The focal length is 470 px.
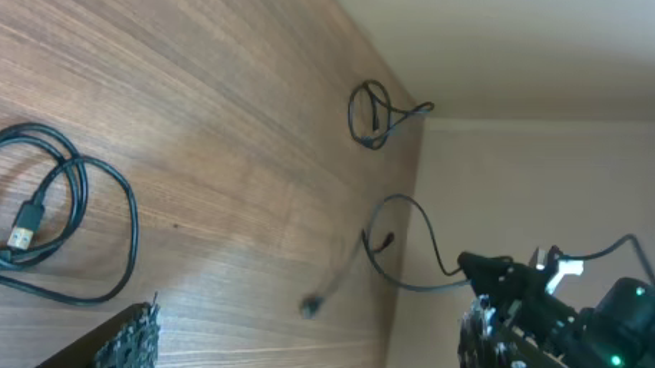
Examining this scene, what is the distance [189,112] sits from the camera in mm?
461

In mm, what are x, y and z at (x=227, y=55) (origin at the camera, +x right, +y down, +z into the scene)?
(-110, -141, 501)

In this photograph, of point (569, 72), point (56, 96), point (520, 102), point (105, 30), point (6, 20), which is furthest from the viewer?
point (520, 102)

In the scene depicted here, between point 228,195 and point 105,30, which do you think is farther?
point 228,195

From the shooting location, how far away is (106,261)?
0.395m

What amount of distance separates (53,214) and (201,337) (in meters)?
0.221

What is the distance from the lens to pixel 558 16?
62.7 cm

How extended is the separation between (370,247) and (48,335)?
58.8 cm

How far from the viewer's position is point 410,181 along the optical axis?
1019 mm

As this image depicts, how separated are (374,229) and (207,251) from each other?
0.436 meters

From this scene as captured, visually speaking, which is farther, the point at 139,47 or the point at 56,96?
the point at 139,47

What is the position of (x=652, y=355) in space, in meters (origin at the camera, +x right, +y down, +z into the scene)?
(0.322, 0.170, 0.471)

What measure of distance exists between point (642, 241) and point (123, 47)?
86.7cm

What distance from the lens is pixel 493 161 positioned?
97.4 centimetres

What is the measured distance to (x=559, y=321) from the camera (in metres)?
0.514

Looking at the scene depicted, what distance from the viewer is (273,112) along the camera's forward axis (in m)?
0.581

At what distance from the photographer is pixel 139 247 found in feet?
1.390

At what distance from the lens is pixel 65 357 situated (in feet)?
0.225

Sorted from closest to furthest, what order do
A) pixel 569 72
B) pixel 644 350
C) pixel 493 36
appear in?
pixel 644 350
pixel 493 36
pixel 569 72

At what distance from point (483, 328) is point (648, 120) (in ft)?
3.127

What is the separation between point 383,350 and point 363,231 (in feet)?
0.935

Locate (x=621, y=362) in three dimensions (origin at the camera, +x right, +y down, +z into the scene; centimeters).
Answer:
(29.3, 17.8, 47.3)
